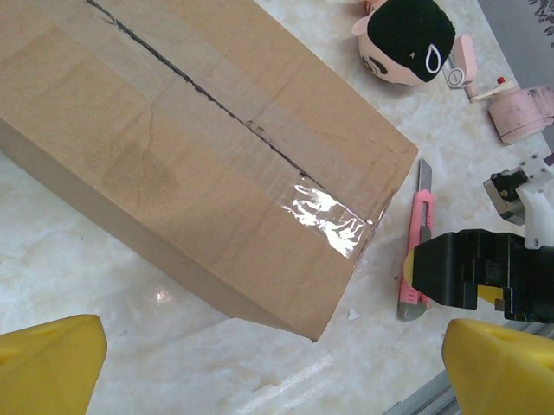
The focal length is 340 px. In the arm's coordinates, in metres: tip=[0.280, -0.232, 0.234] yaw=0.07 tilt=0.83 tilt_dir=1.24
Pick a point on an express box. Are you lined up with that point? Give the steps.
Express box: at (217, 147)
Where the gripper would land, going straight down: (173, 319)
Gap right in the image ≈ -0.007 m, after correcting for the viewing angle (in raw pixels, the point is right of the landing spot)
Gap up in the image ≈ 0.081 m
Image right, in the arm's axes = (cos(yaw), sin(yaw)) = (cos(0.07), sin(0.07)) = (0.998, 0.070)
Image up, in the arm's axes = (-sin(yaw), cos(yaw)) = (-0.070, 0.998)
Move = gap right · image right + gap up · image up = -0.007 · (0.998, 0.070) + 0.081 · (-0.070, 0.998) = (-0.013, 0.080) m
Target = tip + move = (0.280, -0.232) + (-0.013, 0.080) = (0.267, -0.152) m
Length of the move = √((-0.013)² + 0.080²) = 0.081 m
Lined up (within 0.02 m)? 0.081 ≥ 0.02, so no
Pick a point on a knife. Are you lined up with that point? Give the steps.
Knife: at (418, 216)
Where the gripper would land, going straight down: (173, 319)
Gap right in the image ≈ 0.271 m
Gap up in the image ≈ 0.115 m
Image right, in the arm's axes = (cos(yaw), sin(yaw)) = (cos(0.07), sin(0.07)) = (0.998, 0.070)
Image up, in the arm's axes = (-sin(yaw), cos(yaw)) = (-0.070, 0.998)
Move = gap right · image right + gap up · image up = 0.271 · (0.998, 0.070) + 0.115 · (-0.070, 0.998) = (0.262, 0.134) m
Target = tip + move = (0.280, -0.232) + (0.262, 0.134) = (0.542, -0.098) m
Length of the move = √(0.262² + 0.134²) = 0.294 m
Lined up (within 0.02 m)? 0.294 ≥ 0.02, so no
